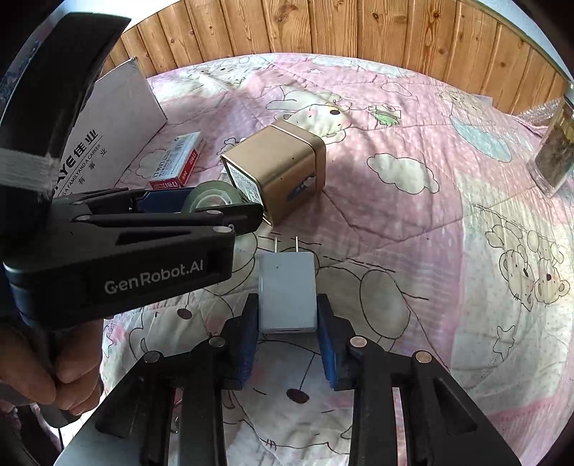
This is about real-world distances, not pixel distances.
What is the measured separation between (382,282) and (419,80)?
1.238 ft

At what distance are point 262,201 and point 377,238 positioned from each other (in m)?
0.078

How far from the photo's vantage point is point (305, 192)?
0.146 meters

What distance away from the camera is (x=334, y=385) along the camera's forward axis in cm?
6.6

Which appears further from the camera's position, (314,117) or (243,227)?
(314,117)

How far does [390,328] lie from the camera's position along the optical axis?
0.368 feet

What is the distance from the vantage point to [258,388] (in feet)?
0.346

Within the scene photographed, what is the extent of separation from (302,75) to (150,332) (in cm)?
36.9

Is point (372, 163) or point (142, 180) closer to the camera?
point (372, 163)

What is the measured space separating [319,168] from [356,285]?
0.078 m

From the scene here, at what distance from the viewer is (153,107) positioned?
21.5 cm

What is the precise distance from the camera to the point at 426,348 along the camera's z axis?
102mm

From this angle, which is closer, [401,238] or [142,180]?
[401,238]

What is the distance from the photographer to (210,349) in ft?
0.238

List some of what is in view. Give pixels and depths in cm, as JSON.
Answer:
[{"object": "tape roll", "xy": [212, 195], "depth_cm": 15.2}, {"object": "pale grey plug charger", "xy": [287, 287], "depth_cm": 11.4}]

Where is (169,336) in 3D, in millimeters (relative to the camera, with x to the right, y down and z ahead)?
(-78, 63, 123)

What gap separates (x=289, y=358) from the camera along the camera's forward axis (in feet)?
0.369

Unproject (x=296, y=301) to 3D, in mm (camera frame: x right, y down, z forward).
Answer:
(5, 30, 110)
